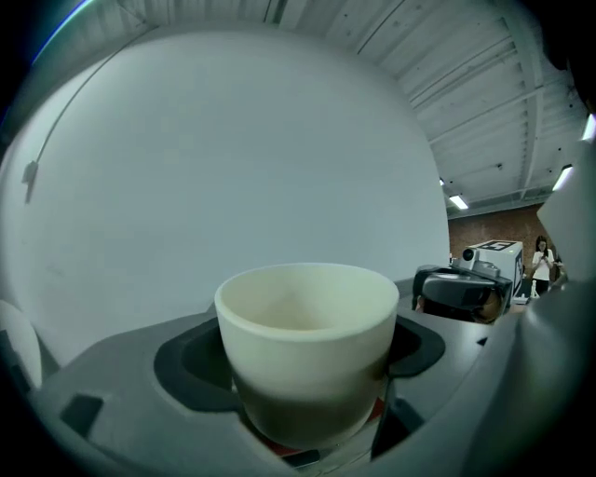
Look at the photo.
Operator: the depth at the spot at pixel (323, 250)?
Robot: The spot at pixel (323, 250) sits about 31.7 cm away.
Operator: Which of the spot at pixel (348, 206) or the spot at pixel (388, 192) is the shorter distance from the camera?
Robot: Closer: the spot at pixel (348, 206)
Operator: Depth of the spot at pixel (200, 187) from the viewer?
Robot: 23.6 cm from the camera.
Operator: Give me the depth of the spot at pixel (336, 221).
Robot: The camera is 33.5 cm from the spot at pixel (336, 221).
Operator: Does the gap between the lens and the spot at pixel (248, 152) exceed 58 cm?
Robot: No
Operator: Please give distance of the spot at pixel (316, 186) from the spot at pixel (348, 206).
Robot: About 10.1 cm, straight-line.
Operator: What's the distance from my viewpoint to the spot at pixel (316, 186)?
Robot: I'd estimate 32.3 cm.
